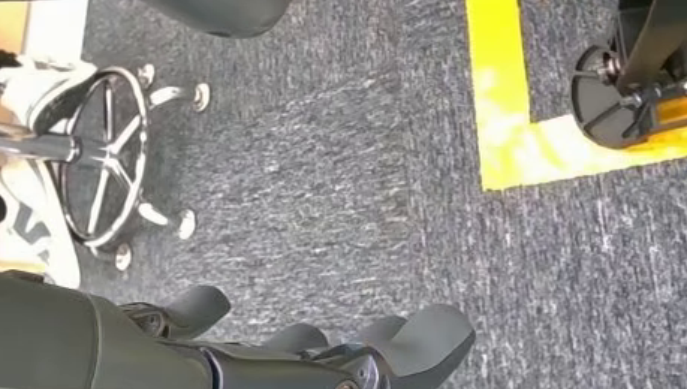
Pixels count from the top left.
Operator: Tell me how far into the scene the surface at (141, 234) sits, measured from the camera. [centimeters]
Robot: Roughly 117.0cm.
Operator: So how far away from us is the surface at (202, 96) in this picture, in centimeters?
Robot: I'd say 107.9cm.
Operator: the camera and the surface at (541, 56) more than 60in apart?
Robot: no
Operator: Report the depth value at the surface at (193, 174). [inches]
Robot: It's about 42.2in away.
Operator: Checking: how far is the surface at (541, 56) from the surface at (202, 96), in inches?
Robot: Approximately 23.7in.
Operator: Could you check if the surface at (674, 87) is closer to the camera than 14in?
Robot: no
